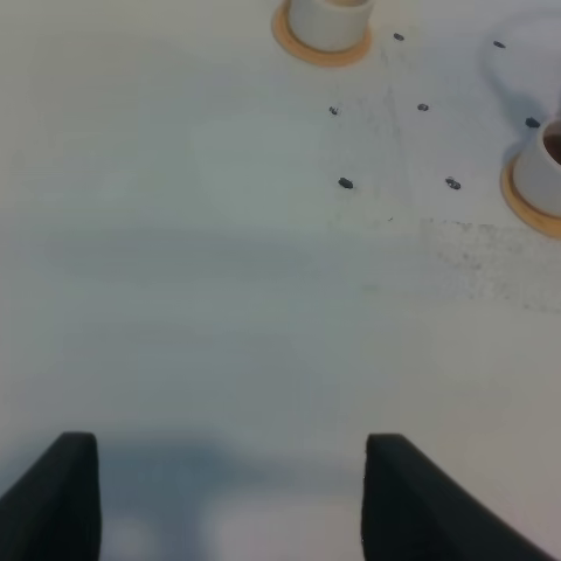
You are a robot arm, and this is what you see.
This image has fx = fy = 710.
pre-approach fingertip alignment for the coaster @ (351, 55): 88 millimetres to the right, 29 millimetres up
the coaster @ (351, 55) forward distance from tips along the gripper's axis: 402 millimetres
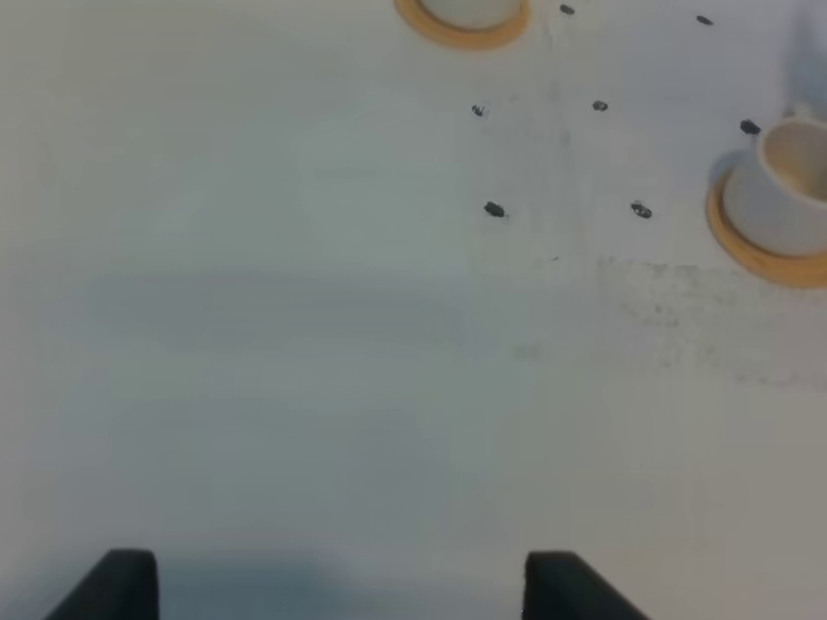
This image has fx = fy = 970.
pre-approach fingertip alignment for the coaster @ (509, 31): 91 millimetres to the right, 30 millimetres up
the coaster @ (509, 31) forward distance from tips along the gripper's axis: 406 millimetres
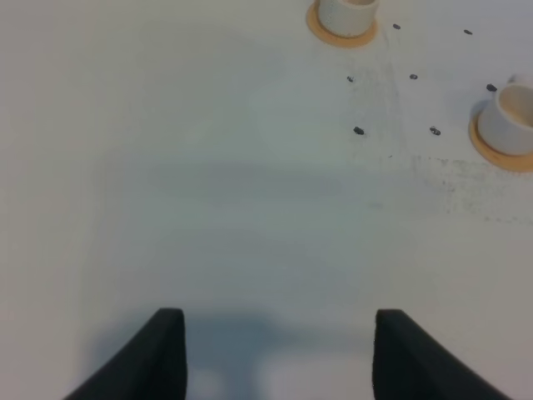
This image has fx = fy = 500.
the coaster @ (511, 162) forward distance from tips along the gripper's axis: 295 millimetres
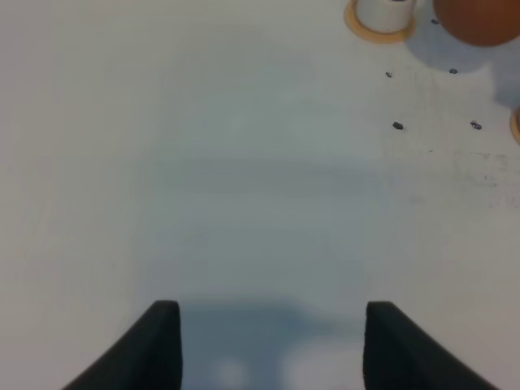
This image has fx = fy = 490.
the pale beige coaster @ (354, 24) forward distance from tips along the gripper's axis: 404 millimetres
